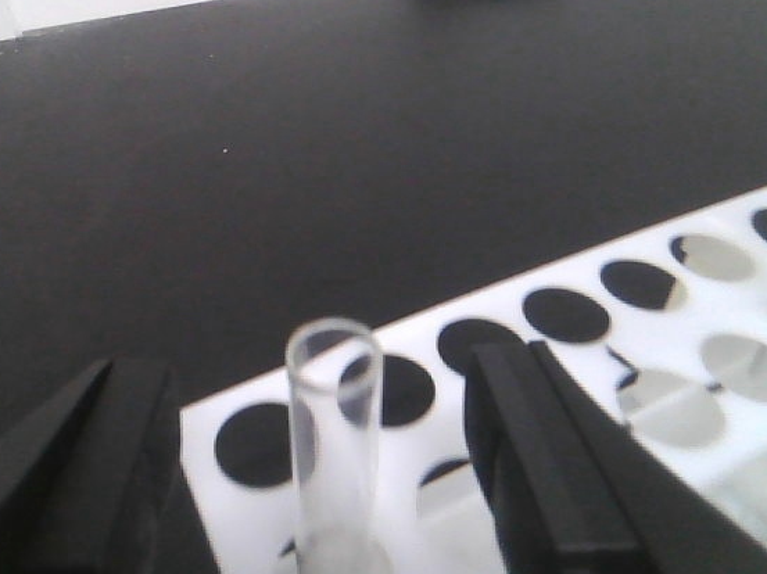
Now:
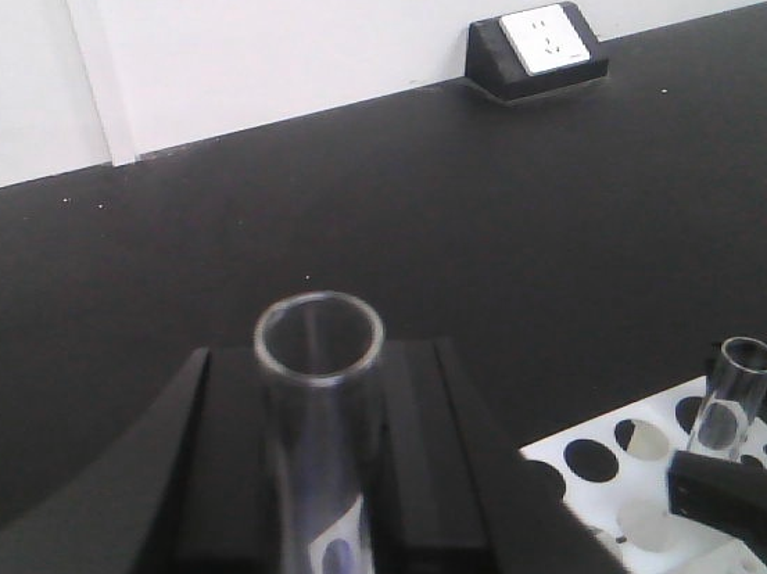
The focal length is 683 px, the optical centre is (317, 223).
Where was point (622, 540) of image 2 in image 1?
[715, 387]
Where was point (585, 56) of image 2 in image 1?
out of view
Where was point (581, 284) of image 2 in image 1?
[567, 155]
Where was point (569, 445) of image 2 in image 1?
[606, 269]
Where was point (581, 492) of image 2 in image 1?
[636, 326]
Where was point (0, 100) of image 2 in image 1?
out of view
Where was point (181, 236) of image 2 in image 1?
[64, 111]
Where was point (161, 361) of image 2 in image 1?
[22, 242]
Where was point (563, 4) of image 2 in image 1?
out of view
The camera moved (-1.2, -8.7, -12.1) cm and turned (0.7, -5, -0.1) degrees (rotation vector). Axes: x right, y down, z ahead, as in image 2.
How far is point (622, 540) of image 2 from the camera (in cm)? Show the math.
In image 1: (715, 387)
Lens distortion: small
Without the rotation = (715, 387) rotated by (-0.7, 5, 0.1) degrees = (800, 406)
Shift in x = 800 - 622 = 178 px
Pixels from centre = 800 - 317 = 483 px
Depth = (focal length * move right - pixels from centre * move ahead) / shift = (683 * (-1.2) - 483 * (-12.1)) / 178 = (-819.6 - (-5844.3)) / 178 = 5024.7 / 178 = 28.2 cm
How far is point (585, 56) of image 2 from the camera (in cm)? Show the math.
In image 1: out of view, so can't triangulate
Estimated depth ≈ 82.4 cm
